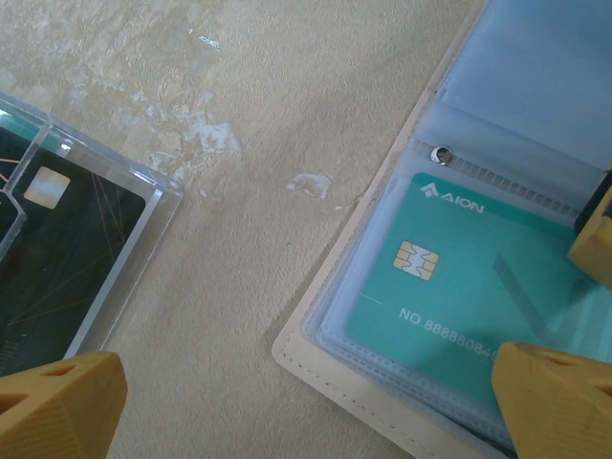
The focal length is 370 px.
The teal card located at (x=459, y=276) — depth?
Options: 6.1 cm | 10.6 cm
10.6 cm

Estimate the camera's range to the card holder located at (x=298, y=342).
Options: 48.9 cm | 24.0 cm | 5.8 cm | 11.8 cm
11.8 cm

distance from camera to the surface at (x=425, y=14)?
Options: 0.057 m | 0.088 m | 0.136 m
0.136 m

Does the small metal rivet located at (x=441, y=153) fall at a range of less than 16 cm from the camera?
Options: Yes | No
Yes

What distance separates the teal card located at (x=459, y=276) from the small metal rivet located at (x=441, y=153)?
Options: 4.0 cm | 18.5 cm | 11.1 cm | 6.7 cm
4.0 cm

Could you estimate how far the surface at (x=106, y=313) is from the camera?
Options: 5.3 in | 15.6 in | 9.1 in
5.3 in

